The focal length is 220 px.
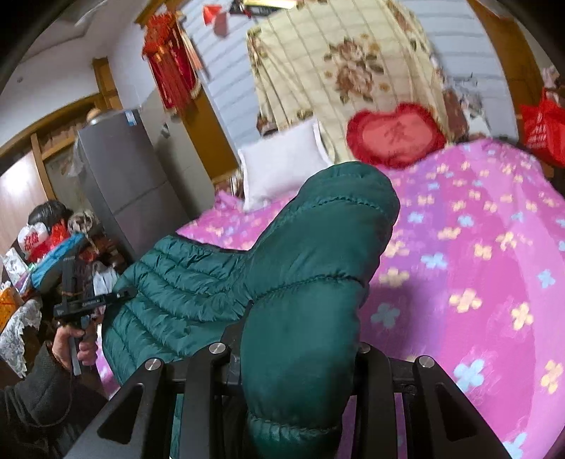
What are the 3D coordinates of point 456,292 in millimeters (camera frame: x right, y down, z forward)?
(220, 54, 211)

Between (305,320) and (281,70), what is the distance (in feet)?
3.79

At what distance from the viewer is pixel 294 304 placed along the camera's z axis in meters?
0.08

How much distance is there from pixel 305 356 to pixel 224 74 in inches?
61.84

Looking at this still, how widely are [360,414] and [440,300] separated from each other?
236 millimetres

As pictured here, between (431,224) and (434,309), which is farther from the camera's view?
(431,224)

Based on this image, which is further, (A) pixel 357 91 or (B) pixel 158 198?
(B) pixel 158 198

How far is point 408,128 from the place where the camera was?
71.5 cm

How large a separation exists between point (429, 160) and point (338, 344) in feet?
2.77

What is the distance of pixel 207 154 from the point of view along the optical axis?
1492mm

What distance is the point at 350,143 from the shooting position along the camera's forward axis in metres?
0.89

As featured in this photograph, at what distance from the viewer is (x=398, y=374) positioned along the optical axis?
0.07m

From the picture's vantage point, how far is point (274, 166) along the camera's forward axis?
865mm

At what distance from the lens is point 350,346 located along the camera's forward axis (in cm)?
6.7

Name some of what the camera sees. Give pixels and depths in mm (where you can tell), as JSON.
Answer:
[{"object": "cream floral blanket", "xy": [353, 71], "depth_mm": 696}, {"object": "jacket", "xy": [198, 279]}, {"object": "grey fridge", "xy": [131, 177], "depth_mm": 1215}]

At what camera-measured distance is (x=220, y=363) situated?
0.241ft

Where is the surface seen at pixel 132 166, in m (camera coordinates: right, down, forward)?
(-1.102, -0.605, 1.212)
